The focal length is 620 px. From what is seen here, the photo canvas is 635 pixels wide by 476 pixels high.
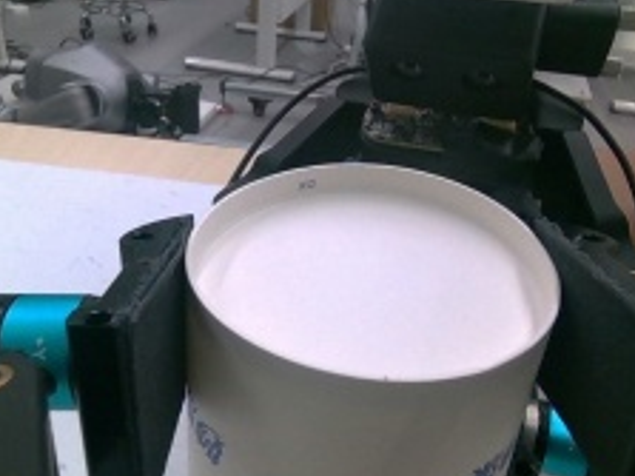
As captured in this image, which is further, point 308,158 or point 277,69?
point 277,69

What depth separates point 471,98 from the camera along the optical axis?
0.525 ft

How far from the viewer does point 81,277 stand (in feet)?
1.222

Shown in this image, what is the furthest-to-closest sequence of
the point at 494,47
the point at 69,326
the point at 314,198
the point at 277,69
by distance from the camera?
1. the point at 277,69
2. the point at 494,47
3. the point at 314,198
4. the point at 69,326

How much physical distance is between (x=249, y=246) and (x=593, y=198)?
102 millimetres

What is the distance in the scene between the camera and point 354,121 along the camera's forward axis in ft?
0.607

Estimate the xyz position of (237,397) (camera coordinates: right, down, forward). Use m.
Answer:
(-0.011, 0.022, 0.085)

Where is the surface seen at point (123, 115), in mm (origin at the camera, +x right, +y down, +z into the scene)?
(-589, -371, 1866)

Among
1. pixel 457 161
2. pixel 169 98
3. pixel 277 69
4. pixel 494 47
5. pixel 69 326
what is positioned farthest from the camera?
pixel 277 69

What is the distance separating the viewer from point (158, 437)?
0.084 meters

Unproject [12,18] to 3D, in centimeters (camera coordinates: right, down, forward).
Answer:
(-156.2, -112.3, 313.0)

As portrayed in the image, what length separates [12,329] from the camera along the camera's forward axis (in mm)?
81

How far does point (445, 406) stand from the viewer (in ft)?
0.257

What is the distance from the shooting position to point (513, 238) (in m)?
0.102

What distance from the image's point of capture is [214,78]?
259.9 centimetres

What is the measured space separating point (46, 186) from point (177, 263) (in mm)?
420

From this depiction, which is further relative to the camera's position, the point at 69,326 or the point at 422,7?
the point at 422,7

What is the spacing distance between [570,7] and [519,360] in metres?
0.104

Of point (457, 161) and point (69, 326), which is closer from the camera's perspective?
point (69, 326)

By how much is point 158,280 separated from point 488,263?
2.02 inches

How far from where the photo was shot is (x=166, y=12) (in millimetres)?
3524
